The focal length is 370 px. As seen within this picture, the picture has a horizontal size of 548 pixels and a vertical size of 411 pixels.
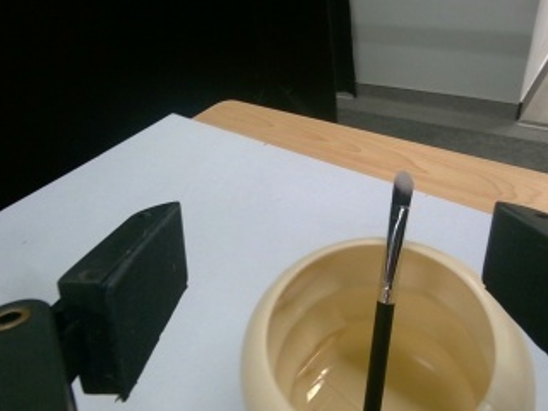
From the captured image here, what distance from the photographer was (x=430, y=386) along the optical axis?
0.18 m

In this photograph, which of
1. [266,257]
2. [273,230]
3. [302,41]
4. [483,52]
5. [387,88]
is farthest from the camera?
[387,88]

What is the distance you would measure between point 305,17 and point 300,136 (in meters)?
0.84

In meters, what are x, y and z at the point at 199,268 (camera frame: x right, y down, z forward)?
(-0.061, 0.051, 0.311)

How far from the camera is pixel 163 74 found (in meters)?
0.97

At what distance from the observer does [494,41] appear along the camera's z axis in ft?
4.39

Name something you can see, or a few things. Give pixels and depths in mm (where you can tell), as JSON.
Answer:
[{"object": "thin black-handled brush", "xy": [391, 257]}, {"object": "pot", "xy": [259, 341], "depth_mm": 135}]

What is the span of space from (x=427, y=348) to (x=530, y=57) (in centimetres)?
155.6

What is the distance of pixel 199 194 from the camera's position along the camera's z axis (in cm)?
39.1

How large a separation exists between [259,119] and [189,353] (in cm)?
36.3

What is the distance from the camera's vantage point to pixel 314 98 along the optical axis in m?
1.33

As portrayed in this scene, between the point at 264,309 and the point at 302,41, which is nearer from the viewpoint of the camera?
the point at 264,309

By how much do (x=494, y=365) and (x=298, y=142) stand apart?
37.7cm

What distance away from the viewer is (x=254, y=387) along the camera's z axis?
0.420 feet

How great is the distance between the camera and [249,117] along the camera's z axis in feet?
1.80

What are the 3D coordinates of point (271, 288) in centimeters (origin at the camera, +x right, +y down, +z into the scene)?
(-0.1, 3.4, 15.3)

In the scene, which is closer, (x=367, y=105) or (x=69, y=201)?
(x=69, y=201)

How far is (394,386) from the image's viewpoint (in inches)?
7.80
